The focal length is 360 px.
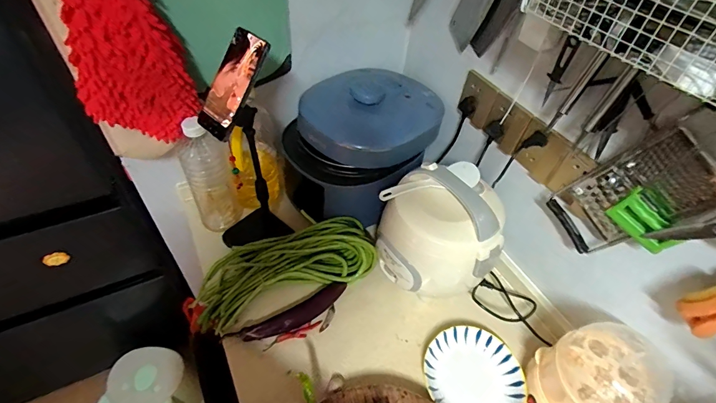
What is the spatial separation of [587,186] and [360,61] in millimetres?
549

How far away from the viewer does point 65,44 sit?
0.512 metres

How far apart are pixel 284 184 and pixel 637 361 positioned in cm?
72.3

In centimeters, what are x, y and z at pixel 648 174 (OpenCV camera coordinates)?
(38.7, -3.5, 48.2)

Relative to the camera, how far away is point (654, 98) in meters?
0.451

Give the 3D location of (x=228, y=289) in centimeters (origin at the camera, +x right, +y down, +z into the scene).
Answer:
(-24.0, 16.4, 67.4)

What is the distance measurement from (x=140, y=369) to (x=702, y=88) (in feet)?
4.767

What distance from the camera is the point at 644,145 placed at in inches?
18.79

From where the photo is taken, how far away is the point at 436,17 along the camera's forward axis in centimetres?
74.8

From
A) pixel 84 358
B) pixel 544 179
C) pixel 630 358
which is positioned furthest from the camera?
pixel 84 358

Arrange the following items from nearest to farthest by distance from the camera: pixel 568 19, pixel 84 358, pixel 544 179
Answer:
pixel 568 19
pixel 544 179
pixel 84 358

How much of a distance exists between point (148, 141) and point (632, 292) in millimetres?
996

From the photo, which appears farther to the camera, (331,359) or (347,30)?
(347,30)

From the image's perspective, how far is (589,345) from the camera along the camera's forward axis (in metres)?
0.560

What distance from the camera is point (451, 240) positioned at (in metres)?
0.656

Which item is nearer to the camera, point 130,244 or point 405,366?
point 405,366

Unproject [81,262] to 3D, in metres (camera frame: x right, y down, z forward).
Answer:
(-0.715, 0.157, 0.938)

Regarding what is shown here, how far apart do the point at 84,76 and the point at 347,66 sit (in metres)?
0.510

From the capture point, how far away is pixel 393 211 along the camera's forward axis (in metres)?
0.685

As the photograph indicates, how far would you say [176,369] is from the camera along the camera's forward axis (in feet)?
3.863

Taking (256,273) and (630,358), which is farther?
(256,273)

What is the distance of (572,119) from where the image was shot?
1.917ft

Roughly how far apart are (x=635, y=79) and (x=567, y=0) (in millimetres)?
163
